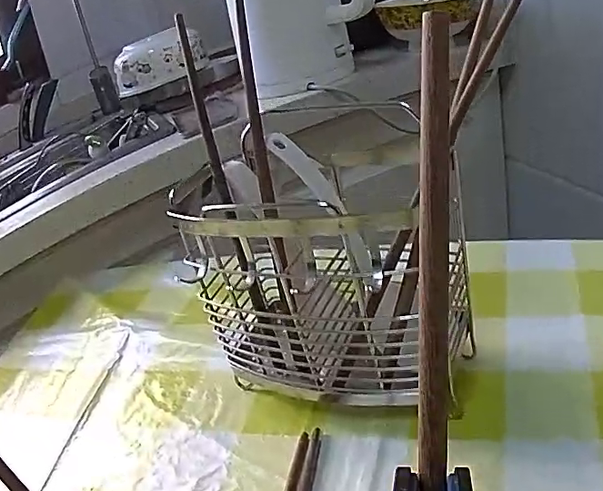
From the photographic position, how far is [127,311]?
0.535m

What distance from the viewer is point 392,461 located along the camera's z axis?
30.5 cm

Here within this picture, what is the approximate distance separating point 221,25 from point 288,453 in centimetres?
90.5

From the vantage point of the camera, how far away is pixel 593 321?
0.358 metres

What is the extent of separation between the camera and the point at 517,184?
2.904 feet

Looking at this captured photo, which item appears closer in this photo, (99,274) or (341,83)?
(99,274)

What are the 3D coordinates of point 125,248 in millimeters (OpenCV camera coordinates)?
(-221, -3, 680)

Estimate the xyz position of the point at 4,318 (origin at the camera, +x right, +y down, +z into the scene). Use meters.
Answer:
(-0.379, 0.071, 0.634)

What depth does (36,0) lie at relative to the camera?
3.271 ft

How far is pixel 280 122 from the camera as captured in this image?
2.236 ft

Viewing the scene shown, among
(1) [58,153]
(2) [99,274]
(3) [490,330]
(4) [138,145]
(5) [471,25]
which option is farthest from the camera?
(1) [58,153]

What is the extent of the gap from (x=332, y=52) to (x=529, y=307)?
453 millimetres

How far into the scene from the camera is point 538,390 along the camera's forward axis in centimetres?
31.9

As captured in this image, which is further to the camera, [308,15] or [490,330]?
[308,15]

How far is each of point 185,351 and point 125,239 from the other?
0.270m

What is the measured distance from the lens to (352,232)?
0.260 m

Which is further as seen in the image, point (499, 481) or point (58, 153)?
point (58, 153)

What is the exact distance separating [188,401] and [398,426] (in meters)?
0.163

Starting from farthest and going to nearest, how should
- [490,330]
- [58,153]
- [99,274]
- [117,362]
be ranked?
1. [58,153]
2. [99,274]
3. [117,362]
4. [490,330]

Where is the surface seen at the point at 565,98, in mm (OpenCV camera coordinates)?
(356, -220, 713)

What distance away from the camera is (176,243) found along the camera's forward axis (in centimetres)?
71.9

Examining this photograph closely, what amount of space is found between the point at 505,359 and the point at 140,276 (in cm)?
39.7

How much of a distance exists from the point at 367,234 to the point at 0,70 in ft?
3.743
